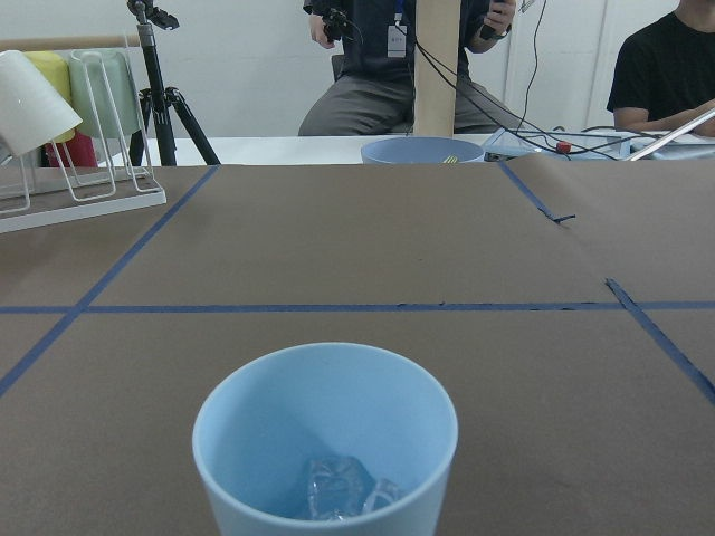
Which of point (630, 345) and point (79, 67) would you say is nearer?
point (630, 345)

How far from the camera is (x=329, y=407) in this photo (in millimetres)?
190

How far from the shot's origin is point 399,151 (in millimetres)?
895

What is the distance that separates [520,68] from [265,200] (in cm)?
220.5

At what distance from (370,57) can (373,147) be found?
85.9cm

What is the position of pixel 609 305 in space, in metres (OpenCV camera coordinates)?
(0.182, 0.025, 0.377)

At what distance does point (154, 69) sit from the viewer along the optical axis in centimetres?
82.5

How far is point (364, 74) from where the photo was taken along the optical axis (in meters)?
1.609

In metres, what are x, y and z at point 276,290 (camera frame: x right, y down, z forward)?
(-0.063, 0.015, 0.403)

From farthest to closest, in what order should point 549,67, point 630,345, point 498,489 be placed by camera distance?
point 549,67
point 630,345
point 498,489

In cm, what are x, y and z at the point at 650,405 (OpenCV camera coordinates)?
(15.9, 7.3, 28.1)

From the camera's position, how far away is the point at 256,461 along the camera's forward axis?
7.13 inches

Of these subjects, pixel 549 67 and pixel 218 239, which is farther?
pixel 549 67

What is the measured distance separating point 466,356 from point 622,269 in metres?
0.191

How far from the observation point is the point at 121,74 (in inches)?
22.27

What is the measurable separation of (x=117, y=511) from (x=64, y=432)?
2.69 inches

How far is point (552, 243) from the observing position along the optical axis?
0.476 m

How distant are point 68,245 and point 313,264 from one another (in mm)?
240

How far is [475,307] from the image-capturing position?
14.83 inches

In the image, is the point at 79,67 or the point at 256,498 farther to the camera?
the point at 79,67

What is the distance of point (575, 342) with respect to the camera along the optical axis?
0.336 meters

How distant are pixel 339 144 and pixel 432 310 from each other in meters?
0.991

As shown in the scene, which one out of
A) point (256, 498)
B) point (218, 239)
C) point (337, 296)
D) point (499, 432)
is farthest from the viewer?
point (218, 239)
